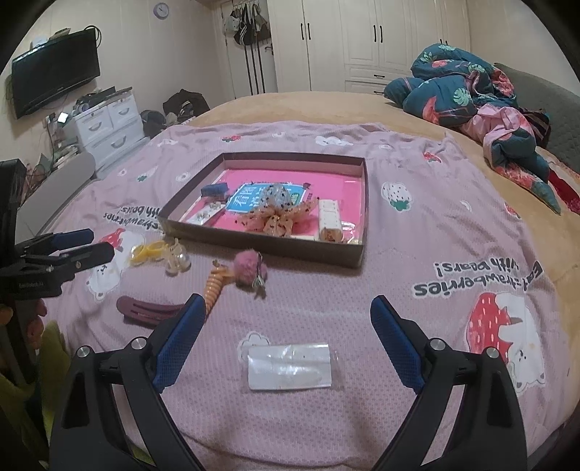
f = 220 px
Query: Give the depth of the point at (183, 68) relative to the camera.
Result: around 185.8 cm
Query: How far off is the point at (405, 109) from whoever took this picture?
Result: around 92.3 cm
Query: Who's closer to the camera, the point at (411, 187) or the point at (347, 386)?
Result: the point at (347, 386)
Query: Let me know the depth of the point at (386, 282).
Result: around 23.0 cm
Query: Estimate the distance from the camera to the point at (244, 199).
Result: around 37.1 cm
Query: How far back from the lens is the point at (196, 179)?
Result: around 39.1 cm
